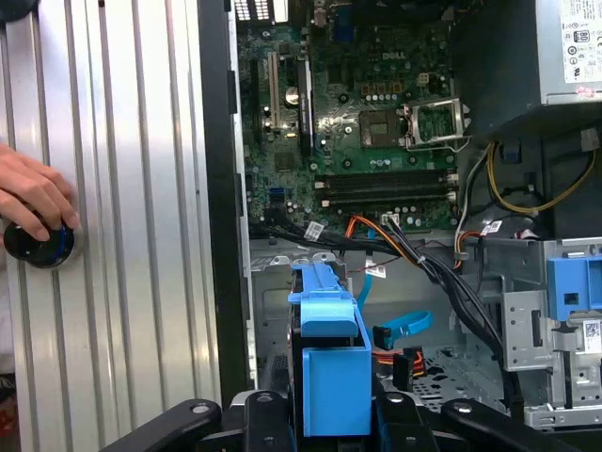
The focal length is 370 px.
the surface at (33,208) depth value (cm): 38.3
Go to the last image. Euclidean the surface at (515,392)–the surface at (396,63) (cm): 35.2
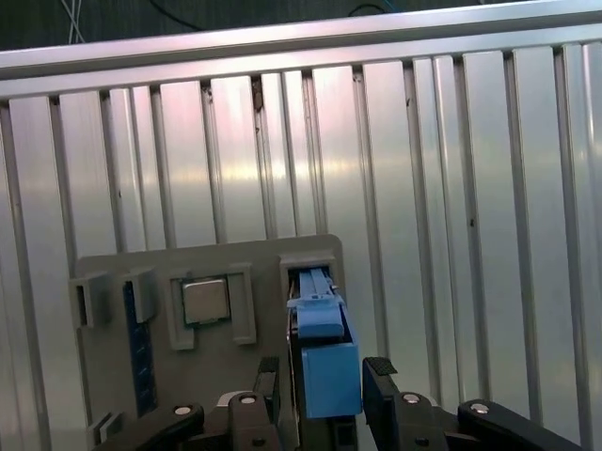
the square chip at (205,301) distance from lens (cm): 27.8
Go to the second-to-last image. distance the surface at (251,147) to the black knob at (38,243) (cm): 25.1
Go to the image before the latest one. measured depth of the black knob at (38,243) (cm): 39.3
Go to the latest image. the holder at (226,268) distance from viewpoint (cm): 28.1
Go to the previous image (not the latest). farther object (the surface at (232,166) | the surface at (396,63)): surface at (396,63)
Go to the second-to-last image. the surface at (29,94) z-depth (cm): 44.5
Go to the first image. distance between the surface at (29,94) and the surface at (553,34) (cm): 54.6
